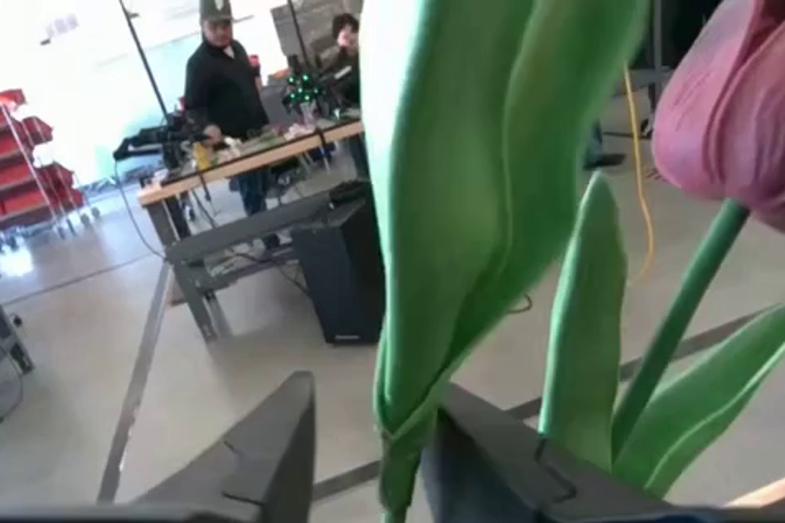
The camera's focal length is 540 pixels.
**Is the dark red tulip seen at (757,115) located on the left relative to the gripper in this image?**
No.

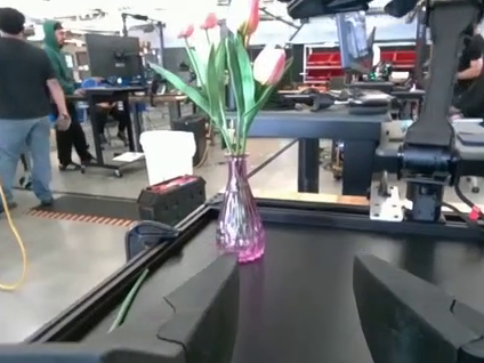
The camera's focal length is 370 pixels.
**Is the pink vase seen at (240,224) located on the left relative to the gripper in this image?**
Yes.

